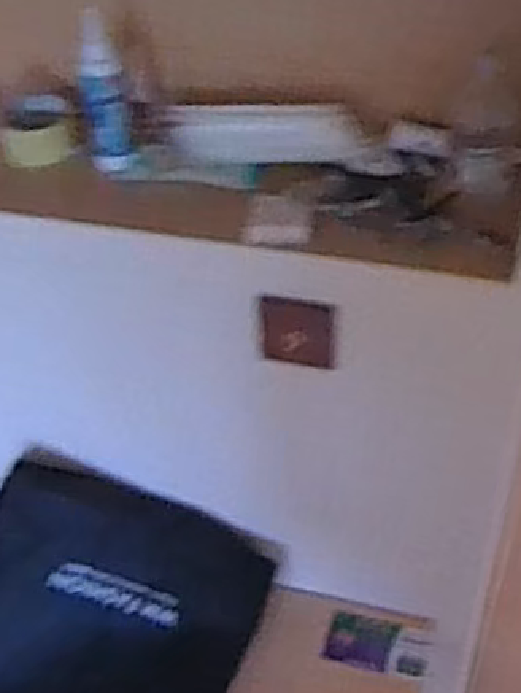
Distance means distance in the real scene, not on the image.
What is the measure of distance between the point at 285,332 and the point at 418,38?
1.100 ft

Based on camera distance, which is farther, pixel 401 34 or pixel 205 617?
pixel 205 617

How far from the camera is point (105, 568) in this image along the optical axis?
1290mm

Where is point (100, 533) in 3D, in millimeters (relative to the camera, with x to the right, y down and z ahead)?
(-217, 254, 1287)

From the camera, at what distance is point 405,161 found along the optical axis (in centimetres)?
102.5

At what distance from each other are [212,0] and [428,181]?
30.9 cm

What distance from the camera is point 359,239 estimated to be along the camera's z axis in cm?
99.0

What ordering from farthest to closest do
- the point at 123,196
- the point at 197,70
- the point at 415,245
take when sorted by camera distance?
the point at 123,196 → the point at 197,70 → the point at 415,245

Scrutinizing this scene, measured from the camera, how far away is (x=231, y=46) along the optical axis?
1.075 metres

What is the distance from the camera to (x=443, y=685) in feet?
4.858

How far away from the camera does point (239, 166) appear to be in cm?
107.2

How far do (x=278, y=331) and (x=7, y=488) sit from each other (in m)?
0.489

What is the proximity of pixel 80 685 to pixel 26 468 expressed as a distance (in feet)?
0.983

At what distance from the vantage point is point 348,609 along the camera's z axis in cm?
132.9

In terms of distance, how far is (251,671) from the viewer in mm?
1248

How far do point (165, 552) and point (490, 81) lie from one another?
724 mm

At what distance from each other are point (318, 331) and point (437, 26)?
1.097ft

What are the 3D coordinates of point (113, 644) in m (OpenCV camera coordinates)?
(-0.198, 0.402, 1.268)

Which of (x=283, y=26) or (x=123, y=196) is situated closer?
(x=283, y=26)

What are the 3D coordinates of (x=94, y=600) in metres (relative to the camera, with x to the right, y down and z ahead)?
(-0.226, 0.345, 1.284)

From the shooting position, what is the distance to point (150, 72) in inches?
42.98

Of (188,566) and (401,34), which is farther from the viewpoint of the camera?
(188,566)

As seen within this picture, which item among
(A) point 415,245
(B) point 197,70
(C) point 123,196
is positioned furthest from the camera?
(C) point 123,196
